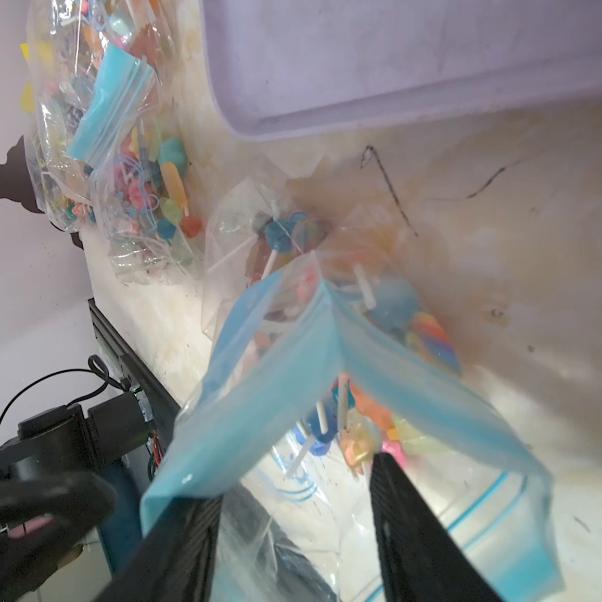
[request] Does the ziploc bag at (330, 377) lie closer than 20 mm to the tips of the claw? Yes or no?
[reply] No.
